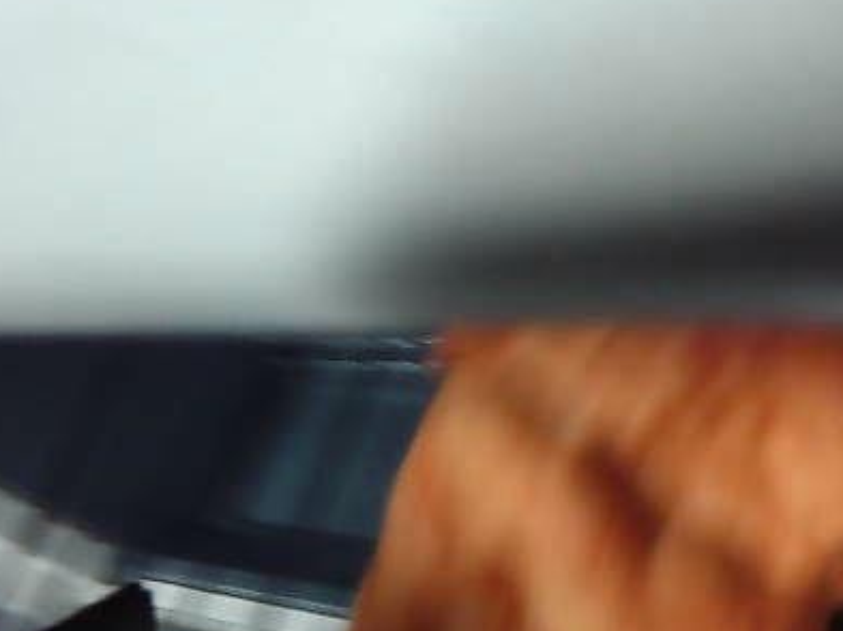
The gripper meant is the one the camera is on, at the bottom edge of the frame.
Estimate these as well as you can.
The gripper is lined up with the golden-orange bread at (633, 516) once it moves 1.7 centimetres right and 1.4 centimetres up.
The z-distance from the camera to the golden-orange bread at (633, 516) is 11.8 centimetres.
